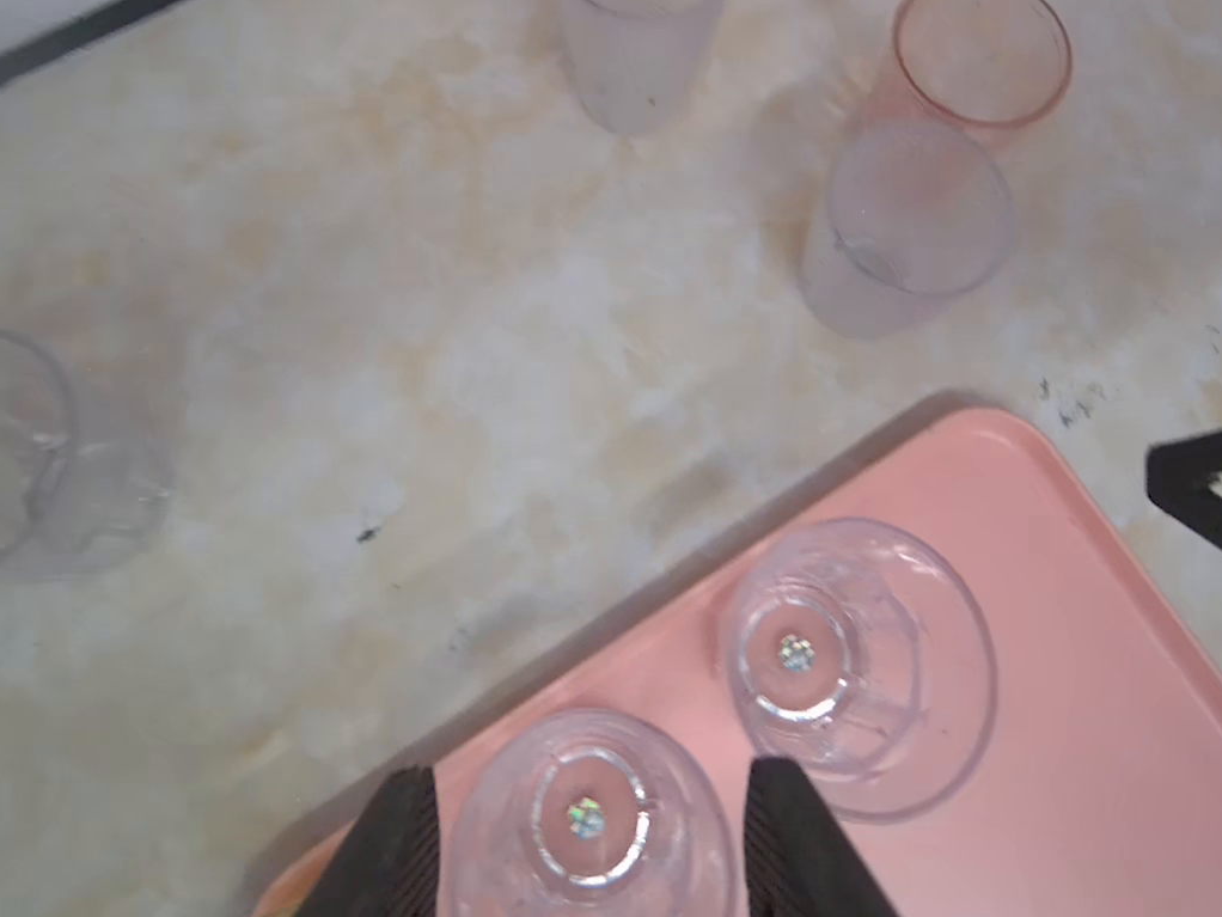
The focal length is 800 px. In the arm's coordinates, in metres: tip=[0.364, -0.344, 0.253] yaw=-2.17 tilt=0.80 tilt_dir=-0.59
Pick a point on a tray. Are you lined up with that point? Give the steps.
Tray: at (1162, 854)
Going straight down, the gripper lands at: (578, 702)
Offset right in the image: about 0.228 m
Offset up in the image: about -0.054 m
Image right, in the arm's axes = (cos(yaw), sin(yaw)) = (cos(-2.17), sin(-2.17)) = (-0.564, -0.826)
Image up, in the arm's axes = (-sin(yaw), cos(yaw)) = (0.826, -0.564)
Move = offset right * image right + offset up * image up = 0.228 * (-0.564, -0.826) + (-0.054) * (0.826, -0.564) = (-0.173, -0.158) m
New position = tip + move = (0.364, -0.344) + (-0.173, -0.158) = (0.191, -0.502) m
Distance to move = sqrt((-0.173)^2 + (-0.158)^2) = 0.234 m
Lined up (within 0.02 m)? 0.234 >= 0.02, so no
